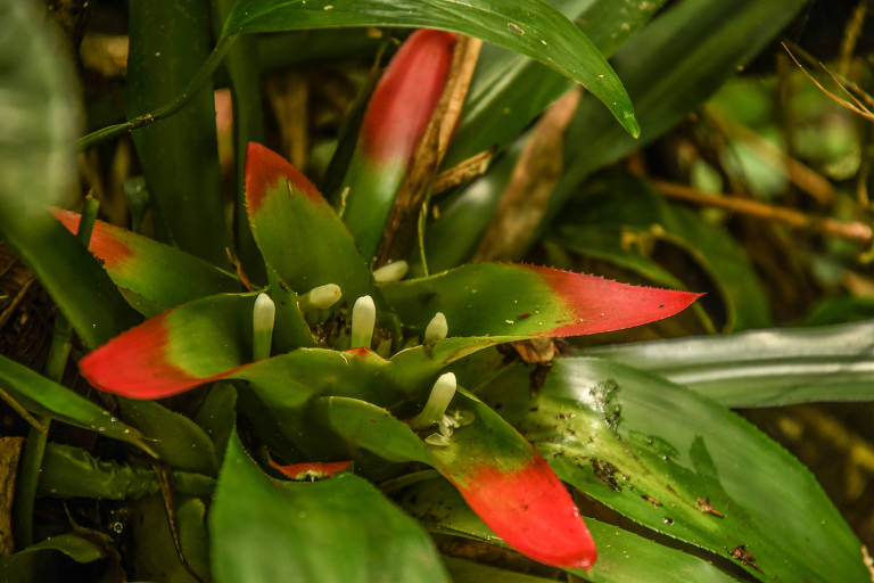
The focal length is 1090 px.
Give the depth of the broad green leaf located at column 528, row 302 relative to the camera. Roughly 14.8 in.
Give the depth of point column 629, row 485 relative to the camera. Roughly 15.1 in.
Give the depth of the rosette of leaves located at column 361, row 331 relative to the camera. Roughly 14.2 in.
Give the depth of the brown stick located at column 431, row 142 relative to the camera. Roughly 17.4 in.
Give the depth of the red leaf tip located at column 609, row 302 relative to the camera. Roughly 14.5 in.
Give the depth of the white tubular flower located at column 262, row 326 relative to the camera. Roughly 13.6 in.
